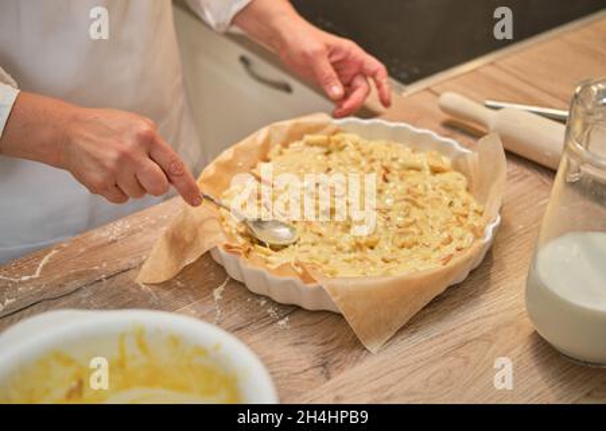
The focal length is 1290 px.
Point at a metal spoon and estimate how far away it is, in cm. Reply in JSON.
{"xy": [261, 226], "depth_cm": 133.8}
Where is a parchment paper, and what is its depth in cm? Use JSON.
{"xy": [348, 292], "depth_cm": 122.6}
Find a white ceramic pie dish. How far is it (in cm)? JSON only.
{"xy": [318, 291], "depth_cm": 124.5}
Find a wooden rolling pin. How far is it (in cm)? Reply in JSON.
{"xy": [512, 128], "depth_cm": 147.0}
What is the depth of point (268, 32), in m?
1.59
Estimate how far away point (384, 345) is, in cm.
123.2
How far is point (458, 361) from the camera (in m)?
1.21
